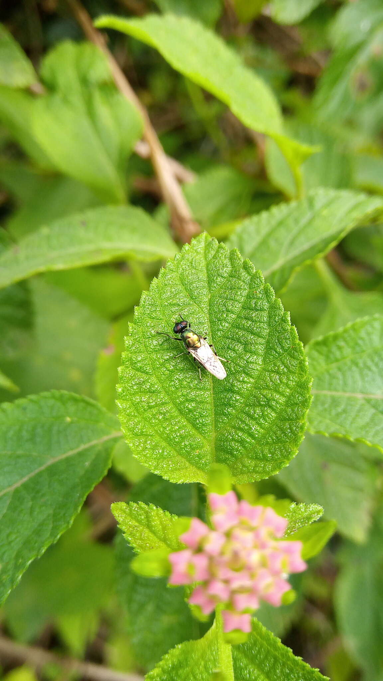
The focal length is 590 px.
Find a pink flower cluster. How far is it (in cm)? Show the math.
Position in the image: (236, 560)
Edge pixels: (203, 613), (268, 508)
Span in the image = √((268 − 203)² + (613 − 508)²) = 123 px
Real span ≈ 1.6 cm
Depth = focal length × real span ÷ span in the image = 590 × 1.6 ÷ 123 = 7.7 cm
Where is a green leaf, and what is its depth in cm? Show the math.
Position in the image: (209, 403)
Edge pixels: (205, 233), (205, 480)
Span in the image = 480 − 233 = 247 px
Real span ≈ 3.8 cm
Depth = focal length × real span ÷ span in the image = 590 × 3.8 ÷ 247 = 9.1 cm
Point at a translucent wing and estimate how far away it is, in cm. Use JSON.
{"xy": [208, 359], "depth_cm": 9.6}
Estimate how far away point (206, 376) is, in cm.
9.6
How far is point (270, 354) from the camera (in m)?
0.09
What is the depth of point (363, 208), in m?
0.12
